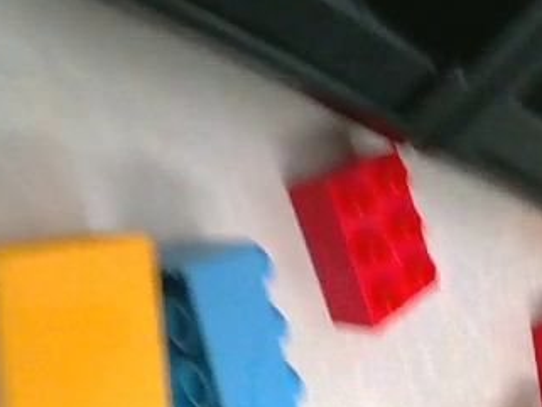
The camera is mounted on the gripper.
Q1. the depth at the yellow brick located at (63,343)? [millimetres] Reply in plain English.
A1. From the viewpoint of this photo, the yellow brick located at (63,343) is 127 millimeters away.

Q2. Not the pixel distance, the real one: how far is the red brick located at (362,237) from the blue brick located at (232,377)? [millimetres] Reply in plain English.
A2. The red brick located at (362,237) and the blue brick located at (232,377) are 62 millimeters apart.

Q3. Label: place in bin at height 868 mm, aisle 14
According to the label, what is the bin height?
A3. The bin height is 868 mm.

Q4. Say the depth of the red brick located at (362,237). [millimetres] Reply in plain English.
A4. The distance between the lens and the red brick located at (362,237) is 191 millimeters.

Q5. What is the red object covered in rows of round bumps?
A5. It is a toy building brick.

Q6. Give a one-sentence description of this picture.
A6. A blurry close-up shows red, blue and yellow-orange toy building bricks on a pale surface, with a dark object across the top right.

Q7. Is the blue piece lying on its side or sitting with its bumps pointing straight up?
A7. It is lying on its side.

